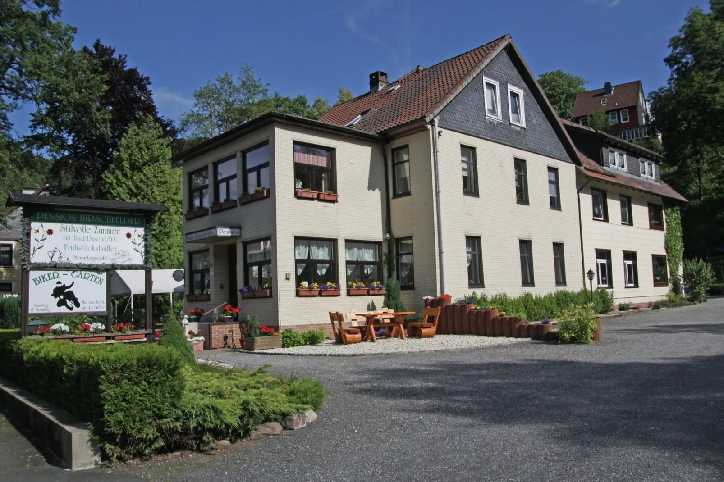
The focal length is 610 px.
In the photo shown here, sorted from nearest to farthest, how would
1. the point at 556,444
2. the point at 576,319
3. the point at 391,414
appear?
1. the point at 556,444
2. the point at 391,414
3. the point at 576,319

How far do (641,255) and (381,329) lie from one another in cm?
1707

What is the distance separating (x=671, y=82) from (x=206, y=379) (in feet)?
137

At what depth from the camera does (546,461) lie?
530 cm

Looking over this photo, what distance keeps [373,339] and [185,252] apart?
9115 millimetres

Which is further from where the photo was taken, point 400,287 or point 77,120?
point 77,120

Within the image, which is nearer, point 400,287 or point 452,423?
point 452,423

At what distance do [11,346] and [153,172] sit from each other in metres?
25.3

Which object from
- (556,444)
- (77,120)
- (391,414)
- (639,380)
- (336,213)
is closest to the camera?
(556,444)

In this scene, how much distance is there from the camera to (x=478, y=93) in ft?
68.5

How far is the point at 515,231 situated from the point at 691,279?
598 inches

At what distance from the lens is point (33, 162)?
29438 millimetres

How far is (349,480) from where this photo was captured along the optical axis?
5109 millimetres

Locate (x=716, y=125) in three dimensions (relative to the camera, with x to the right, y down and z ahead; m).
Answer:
(21.82, -7.09, 37.66)

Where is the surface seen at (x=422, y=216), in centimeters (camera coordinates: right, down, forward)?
(187, -76, 1884)

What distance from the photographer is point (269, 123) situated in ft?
56.9

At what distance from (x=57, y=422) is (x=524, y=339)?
11788 millimetres

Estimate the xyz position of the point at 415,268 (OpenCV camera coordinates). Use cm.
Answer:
(168, 86, 1903)

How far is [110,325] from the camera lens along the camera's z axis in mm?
9883

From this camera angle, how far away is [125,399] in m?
5.77

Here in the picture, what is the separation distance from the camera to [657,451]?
5434 mm

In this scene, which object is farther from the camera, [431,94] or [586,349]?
[431,94]

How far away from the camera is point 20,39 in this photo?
25.3 m
